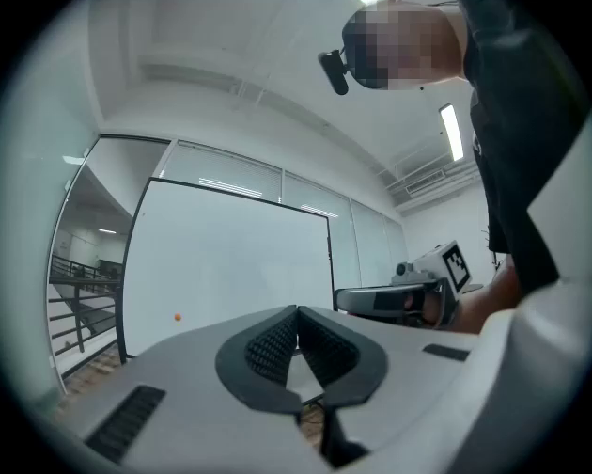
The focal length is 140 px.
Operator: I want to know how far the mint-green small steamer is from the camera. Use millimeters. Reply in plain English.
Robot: The camera can't see the mint-green small steamer from here.
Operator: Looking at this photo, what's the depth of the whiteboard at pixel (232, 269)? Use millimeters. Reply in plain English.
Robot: Close to 685 mm.
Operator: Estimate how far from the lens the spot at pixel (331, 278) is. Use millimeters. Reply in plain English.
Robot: Maybe 987 mm.
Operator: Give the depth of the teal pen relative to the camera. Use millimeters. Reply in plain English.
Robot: I can't tell, because I don't see any teal pen.
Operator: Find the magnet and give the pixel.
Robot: (177, 318)
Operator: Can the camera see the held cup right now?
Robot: no
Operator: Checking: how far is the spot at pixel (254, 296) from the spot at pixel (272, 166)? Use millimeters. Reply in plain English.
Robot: I'd say 1290 mm.
